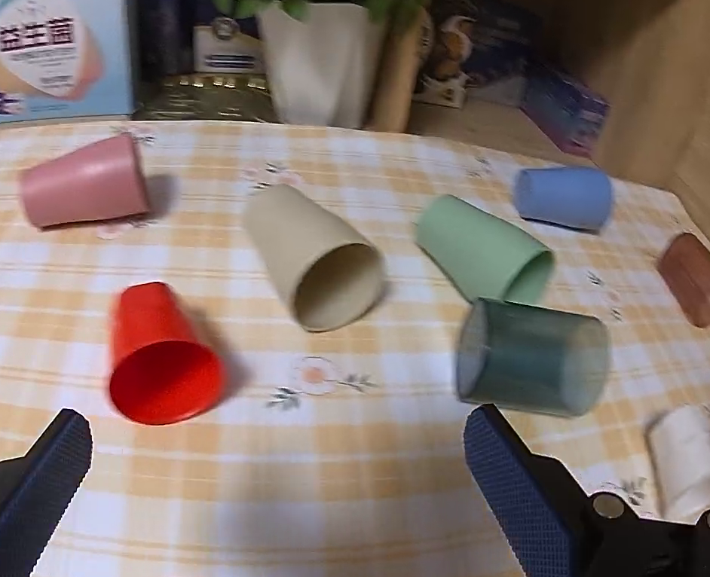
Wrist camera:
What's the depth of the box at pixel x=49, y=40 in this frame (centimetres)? 46 centimetres
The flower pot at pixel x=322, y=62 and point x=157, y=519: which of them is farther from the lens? the flower pot at pixel x=322, y=62
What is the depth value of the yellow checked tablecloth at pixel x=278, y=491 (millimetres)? 232 millimetres
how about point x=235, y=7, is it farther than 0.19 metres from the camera yes
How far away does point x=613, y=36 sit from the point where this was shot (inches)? 25 inches
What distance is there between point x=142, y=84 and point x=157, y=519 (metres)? 0.68 metres
